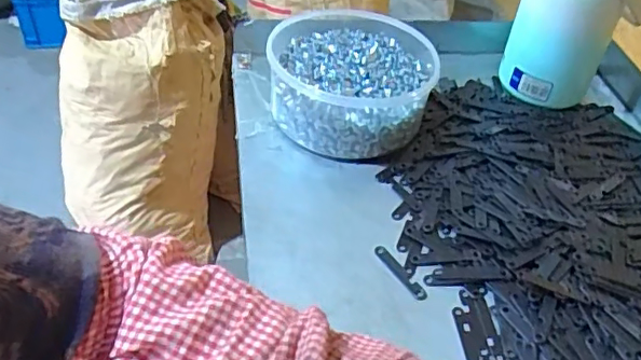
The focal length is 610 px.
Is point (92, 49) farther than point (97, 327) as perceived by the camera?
Yes

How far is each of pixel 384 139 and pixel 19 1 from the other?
1.876 meters

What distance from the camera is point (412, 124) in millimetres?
532

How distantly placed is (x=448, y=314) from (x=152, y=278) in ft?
0.693

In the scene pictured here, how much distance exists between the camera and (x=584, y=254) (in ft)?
1.435

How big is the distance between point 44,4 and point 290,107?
1.720 metres

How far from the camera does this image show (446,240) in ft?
1.509

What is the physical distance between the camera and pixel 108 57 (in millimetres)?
1156

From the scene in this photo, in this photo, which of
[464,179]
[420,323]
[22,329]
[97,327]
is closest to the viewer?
[22,329]

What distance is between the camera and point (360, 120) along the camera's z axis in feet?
1.647

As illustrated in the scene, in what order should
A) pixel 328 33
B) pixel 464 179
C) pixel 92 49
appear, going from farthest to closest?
pixel 92 49 → pixel 328 33 → pixel 464 179

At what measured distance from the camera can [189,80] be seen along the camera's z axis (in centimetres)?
125.7

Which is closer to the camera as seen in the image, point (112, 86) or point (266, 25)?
point (266, 25)

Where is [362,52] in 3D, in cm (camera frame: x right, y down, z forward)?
(3.9, -12.1, 56.7)

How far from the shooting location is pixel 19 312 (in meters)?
0.249

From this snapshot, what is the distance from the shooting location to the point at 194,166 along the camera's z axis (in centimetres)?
137.7

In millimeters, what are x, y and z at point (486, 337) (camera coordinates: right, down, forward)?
(110, 105, 402)

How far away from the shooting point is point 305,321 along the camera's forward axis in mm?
297

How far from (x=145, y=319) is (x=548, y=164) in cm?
37.5

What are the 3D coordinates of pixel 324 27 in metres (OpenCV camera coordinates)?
(0.004, -0.149, 0.586)

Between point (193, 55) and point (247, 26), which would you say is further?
point (193, 55)

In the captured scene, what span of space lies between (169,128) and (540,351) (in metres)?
0.994

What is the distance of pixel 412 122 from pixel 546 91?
0.159m
